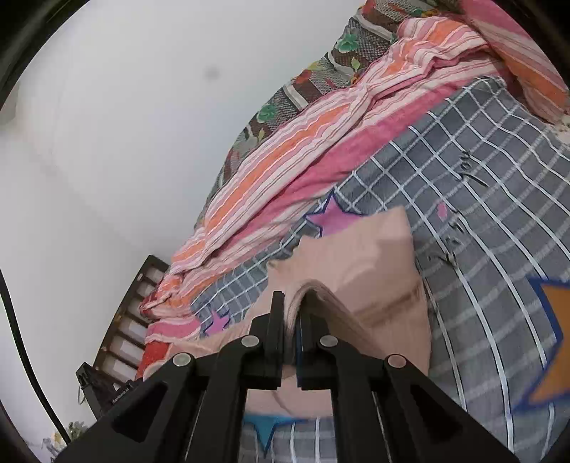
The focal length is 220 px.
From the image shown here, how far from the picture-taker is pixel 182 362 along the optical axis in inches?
2.45

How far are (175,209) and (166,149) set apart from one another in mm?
300

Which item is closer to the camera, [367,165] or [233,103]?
[367,165]

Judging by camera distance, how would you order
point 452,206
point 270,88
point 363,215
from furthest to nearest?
point 270,88 → point 363,215 → point 452,206

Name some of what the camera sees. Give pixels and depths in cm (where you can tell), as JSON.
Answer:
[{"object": "dark wooden headboard", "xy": [124, 327], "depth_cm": 89.1}, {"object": "orange star", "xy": [561, 369]}]

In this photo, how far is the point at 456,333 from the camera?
5.91 inches

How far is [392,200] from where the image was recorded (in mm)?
329

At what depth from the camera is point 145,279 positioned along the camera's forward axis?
1129 mm

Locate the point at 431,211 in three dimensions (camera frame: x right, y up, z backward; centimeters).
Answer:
(19.8, 4.4, -25.7)

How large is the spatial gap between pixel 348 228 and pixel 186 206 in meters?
0.759

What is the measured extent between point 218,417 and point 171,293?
3.050 ft

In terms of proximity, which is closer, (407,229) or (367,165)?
(407,229)

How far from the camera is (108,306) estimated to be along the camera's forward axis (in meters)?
0.901

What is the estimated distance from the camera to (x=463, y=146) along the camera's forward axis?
0.772 feet

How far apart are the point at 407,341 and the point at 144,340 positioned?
127.4 centimetres

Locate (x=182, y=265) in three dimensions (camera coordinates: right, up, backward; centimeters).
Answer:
(-35.6, -7.7, -66.8)

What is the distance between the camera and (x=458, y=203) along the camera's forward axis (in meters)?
0.225

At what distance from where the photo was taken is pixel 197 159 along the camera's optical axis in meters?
0.704
